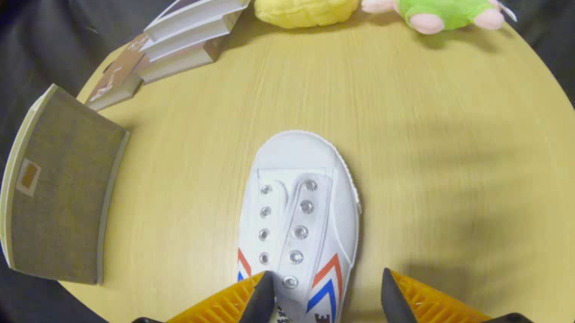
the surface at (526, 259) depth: 13 cm
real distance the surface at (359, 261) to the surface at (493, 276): 13 cm
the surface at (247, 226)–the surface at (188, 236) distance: 11 cm
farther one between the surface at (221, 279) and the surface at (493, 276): the surface at (221, 279)
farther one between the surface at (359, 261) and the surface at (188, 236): the surface at (188, 236)
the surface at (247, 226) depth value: 18 cm
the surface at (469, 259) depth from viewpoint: 16 cm
